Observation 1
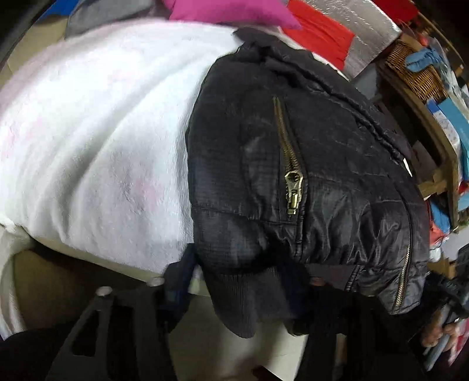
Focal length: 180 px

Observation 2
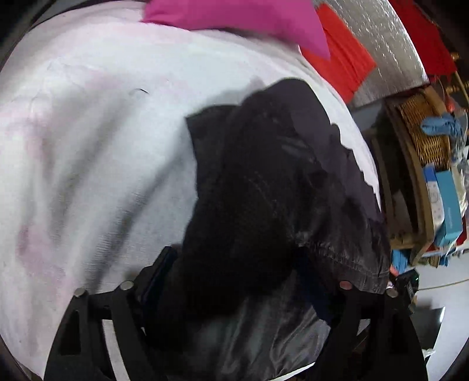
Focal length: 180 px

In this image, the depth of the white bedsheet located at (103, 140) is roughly 10.7 cm.
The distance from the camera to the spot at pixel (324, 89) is 42.1 cm.
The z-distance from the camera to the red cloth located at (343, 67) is 50.8 cm.
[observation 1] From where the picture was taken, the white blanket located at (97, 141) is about 12.1 cm away.
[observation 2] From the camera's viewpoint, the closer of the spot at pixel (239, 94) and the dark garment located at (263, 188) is the dark garment located at (263, 188).
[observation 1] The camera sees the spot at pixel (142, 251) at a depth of 11.9 cm.
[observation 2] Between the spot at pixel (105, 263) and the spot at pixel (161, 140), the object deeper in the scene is the spot at pixel (161, 140).
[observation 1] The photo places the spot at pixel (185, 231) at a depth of 13.1 cm.
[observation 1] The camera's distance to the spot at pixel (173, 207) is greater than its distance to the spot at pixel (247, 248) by 2.1 cm.
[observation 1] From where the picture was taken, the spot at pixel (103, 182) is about 11.6 cm away.
